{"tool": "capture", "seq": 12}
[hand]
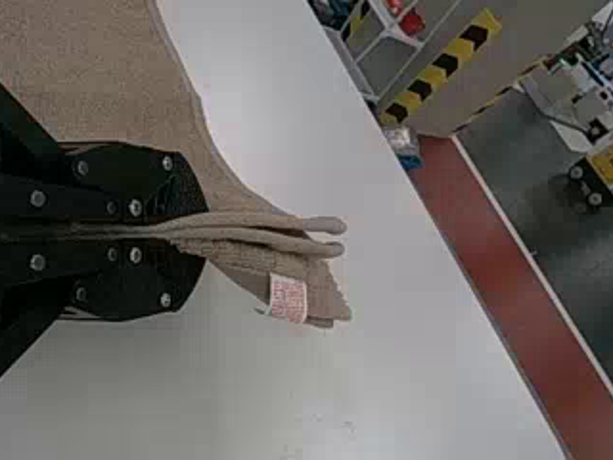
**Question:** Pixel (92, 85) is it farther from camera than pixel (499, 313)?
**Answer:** No

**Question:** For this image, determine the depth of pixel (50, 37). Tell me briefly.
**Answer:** Roughly 31.6 centimeters.

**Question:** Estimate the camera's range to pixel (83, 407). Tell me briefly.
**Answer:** 22.3 centimeters or so.

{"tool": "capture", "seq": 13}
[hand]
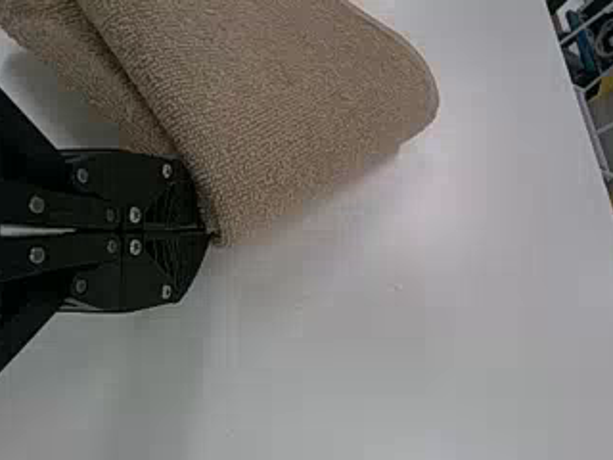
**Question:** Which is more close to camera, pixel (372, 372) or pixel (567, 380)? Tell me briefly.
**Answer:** The closer one is pixel (372, 372).

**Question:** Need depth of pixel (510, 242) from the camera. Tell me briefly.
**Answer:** 29.7 centimeters from the camera.

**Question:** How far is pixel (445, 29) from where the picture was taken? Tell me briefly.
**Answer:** About 38.0 centimeters.

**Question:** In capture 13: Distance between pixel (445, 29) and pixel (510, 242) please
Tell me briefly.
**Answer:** About 21.6 centimeters, straight-line.

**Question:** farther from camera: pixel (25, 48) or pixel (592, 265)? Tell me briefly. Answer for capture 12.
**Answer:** Pixel (592, 265) is further.

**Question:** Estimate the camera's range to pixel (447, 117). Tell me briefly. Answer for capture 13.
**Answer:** It's roughly 32.9 centimeters from the lens.

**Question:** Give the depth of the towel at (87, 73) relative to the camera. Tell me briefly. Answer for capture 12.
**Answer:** It's 31.8 centimeters away.

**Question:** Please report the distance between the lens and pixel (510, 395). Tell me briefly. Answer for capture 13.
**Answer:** 24.4 centimeters, roughly.

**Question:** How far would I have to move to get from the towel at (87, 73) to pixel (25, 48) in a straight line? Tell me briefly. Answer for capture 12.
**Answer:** The distance is about 3.6 centimeters.

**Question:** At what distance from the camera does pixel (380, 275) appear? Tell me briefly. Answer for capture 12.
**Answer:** Pixel (380, 275) sits about 41.0 centimeters away.

